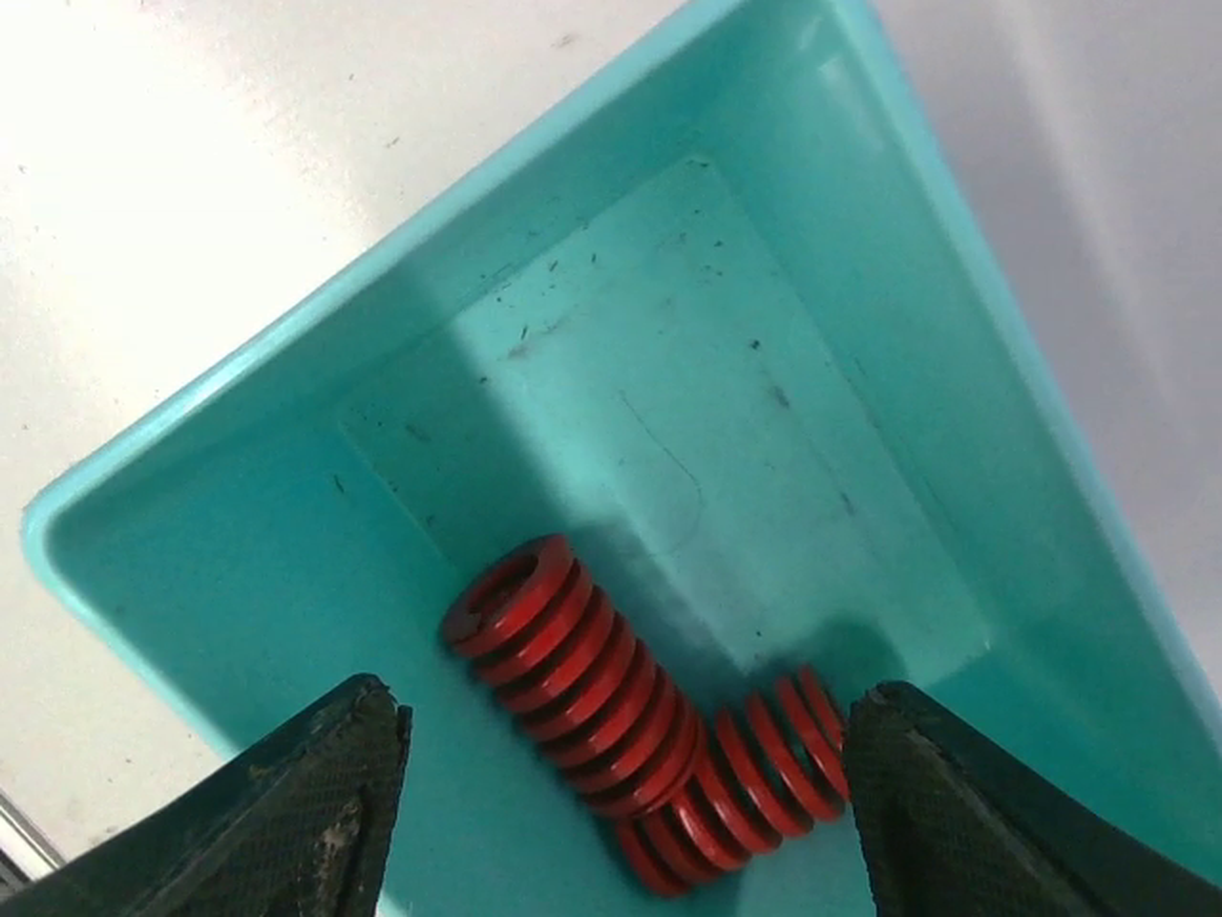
The large spring at (541, 635) is roughly 0.029 m across.
At full length, the large spring at (541, 635) measures close to 0.059 m.
The camera's distance to the teal bin comes out to 0.149 m.
